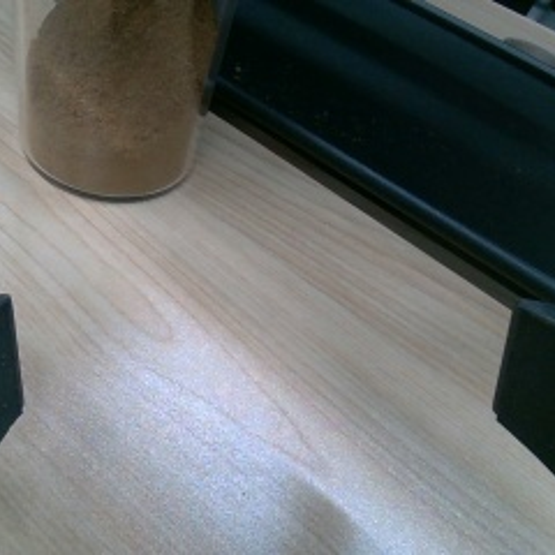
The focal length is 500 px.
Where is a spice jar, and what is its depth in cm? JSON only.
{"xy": [116, 93], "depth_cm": 10.7}
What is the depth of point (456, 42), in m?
0.227
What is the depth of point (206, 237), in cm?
12.7
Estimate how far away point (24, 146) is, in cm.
12.7
